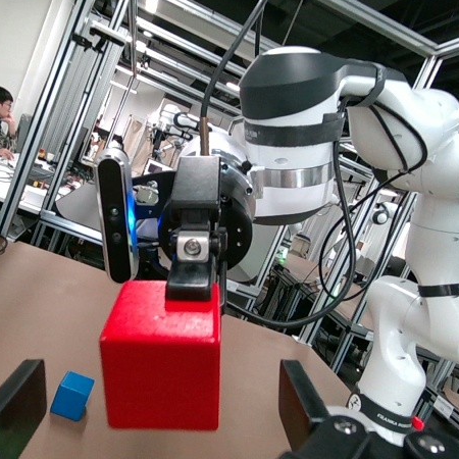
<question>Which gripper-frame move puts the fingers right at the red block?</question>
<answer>0.00 meters left, 0.01 meters up, 0.00 meters back</answer>
